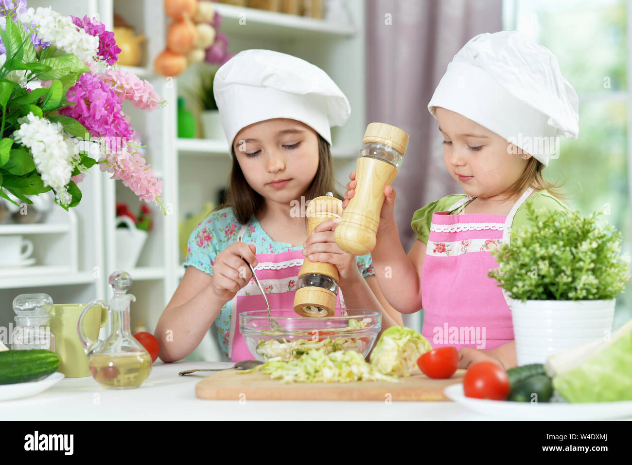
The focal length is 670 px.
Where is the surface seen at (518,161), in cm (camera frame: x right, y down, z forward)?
(33, -12, 110)

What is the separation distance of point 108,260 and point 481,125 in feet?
5.16

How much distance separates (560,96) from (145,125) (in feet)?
5.67

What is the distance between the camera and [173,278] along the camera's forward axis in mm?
2445

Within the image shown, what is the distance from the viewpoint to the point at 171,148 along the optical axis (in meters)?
2.43

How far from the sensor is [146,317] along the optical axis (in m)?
2.52

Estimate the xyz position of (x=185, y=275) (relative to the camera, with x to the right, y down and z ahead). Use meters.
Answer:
(-0.28, 0.09, 1.43)

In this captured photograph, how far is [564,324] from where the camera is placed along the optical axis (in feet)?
2.39

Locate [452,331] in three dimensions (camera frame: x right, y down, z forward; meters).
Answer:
(0.24, 0.17, 1.15)

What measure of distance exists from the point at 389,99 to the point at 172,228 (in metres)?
1.00

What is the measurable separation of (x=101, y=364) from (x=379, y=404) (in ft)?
1.14

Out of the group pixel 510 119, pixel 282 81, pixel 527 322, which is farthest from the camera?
pixel 282 81

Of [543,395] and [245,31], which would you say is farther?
[245,31]

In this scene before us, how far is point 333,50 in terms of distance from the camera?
297 cm

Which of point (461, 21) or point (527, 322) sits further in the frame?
point (461, 21)

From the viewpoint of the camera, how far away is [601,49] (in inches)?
95.0

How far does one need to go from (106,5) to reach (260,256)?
1.26 m

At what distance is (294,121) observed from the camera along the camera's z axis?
1318 millimetres

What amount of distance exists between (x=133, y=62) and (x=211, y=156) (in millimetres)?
547

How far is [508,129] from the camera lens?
1042mm

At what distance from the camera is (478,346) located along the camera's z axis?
43.7 inches
